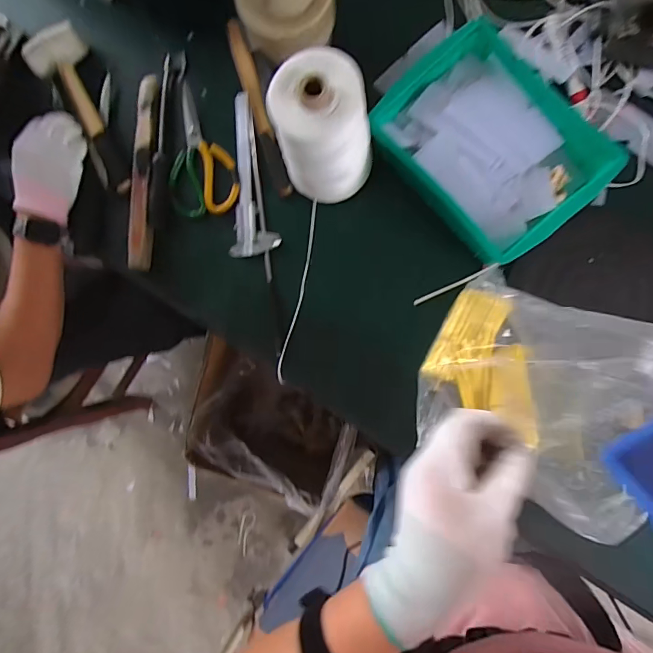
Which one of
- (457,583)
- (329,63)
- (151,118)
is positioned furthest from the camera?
(151,118)

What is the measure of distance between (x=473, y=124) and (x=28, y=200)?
23.61 inches

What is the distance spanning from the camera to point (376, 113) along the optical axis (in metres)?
0.488

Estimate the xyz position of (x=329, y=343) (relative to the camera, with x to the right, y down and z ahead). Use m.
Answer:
(0.005, 0.024, 0.588)

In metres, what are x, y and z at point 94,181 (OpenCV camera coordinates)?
(-0.330, -0.206, 0.587)

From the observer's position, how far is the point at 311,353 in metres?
0.581

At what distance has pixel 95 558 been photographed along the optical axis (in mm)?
1328

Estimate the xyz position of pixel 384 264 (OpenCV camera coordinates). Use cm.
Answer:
(8.6, -9.1, 61.0)

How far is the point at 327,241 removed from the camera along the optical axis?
1.884ft

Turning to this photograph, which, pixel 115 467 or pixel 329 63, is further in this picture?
pixel 115 467

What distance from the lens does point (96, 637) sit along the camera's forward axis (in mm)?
1326

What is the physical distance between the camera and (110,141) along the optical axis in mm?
585

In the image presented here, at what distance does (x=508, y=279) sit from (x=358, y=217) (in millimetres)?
218

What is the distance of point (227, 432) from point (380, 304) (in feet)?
1.653

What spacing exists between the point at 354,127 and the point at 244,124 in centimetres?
21.1

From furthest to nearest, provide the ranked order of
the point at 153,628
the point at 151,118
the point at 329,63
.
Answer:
1. the point at 153,628
2. the point at 151,118
3. the point at 329,63

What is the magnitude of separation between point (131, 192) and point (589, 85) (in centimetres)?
61.0

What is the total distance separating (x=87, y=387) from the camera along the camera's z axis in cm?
97.3

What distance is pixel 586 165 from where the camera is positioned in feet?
1.564

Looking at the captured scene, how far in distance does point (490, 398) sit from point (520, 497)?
218 mm

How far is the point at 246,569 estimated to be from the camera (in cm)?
132.5

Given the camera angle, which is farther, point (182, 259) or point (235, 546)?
point (235, 546)

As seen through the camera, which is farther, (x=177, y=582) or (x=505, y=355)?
(x=177, y=582)
